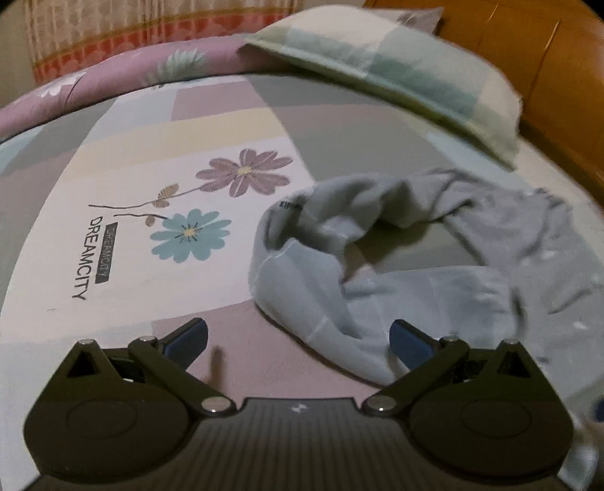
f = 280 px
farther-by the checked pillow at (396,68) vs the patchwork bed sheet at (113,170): 17 cm.
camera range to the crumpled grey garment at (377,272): 22 cm.
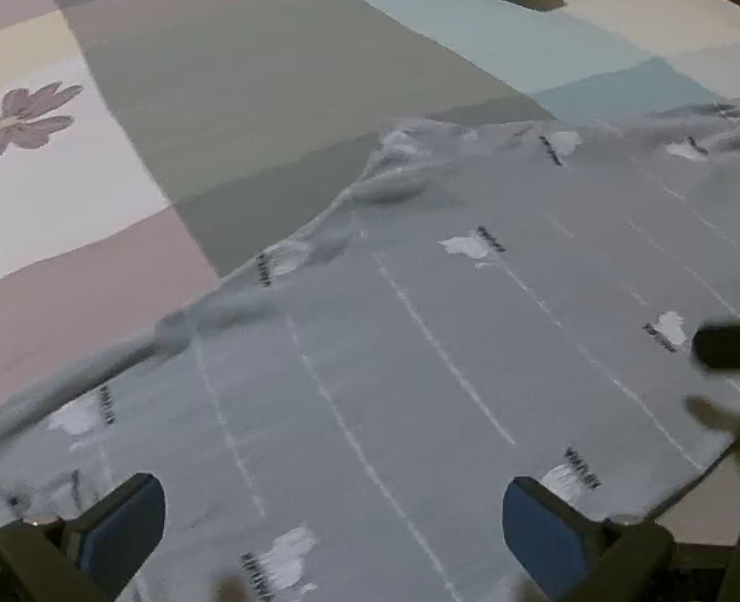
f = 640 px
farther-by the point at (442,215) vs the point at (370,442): 9 cm.
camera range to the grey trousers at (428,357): 25 cm.
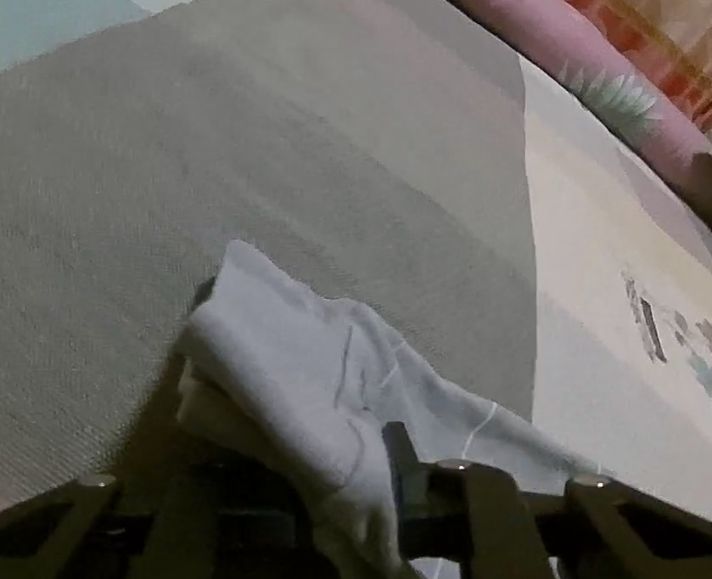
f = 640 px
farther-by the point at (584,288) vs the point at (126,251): 19 cm.
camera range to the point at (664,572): 7 cm.
